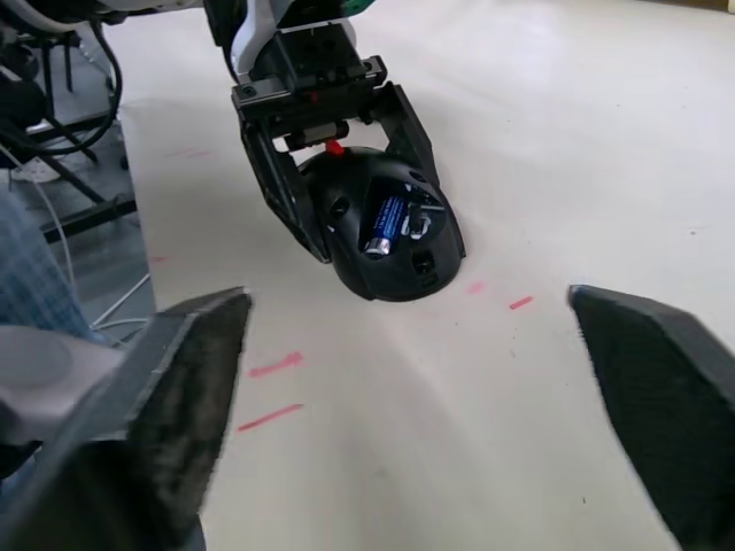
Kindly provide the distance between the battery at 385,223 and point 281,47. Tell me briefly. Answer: It's about 95 millimetres.
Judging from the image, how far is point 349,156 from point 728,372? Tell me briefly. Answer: Straight line: 183 millimetres.
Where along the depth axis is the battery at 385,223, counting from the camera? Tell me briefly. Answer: 193 millimetres or so.
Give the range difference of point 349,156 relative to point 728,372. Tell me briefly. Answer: Close to 158 millimetres.
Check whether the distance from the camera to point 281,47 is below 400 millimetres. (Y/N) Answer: Y.
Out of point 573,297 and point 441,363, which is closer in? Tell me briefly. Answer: Point 573,297, by the look of it.
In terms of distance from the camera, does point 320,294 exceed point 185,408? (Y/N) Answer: Y.
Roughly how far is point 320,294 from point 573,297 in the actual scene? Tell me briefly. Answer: approx 117 millimetres
